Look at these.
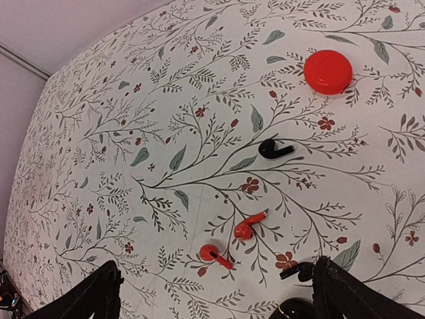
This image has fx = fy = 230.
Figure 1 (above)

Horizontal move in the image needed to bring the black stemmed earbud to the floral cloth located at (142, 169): left.
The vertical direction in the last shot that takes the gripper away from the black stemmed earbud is down.
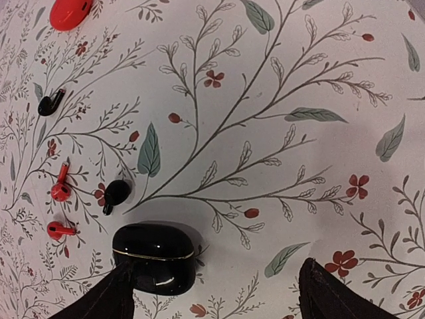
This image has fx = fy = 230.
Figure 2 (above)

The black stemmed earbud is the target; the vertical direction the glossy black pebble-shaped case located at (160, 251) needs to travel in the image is up.
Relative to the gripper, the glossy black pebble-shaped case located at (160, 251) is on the left.
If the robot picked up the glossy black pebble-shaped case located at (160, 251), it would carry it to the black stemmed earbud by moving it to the left in the frame.
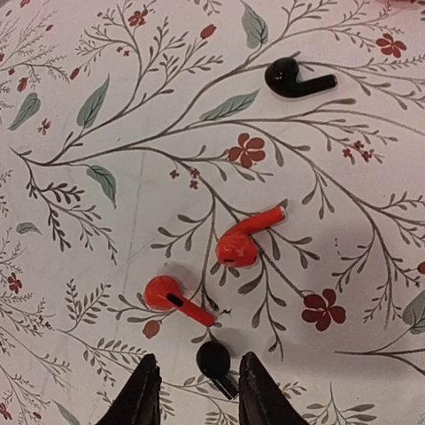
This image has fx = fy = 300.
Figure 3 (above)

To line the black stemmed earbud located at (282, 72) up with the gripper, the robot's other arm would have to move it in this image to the left.
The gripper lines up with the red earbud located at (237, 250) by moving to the right.
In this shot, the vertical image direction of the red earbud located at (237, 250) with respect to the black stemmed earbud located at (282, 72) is down.
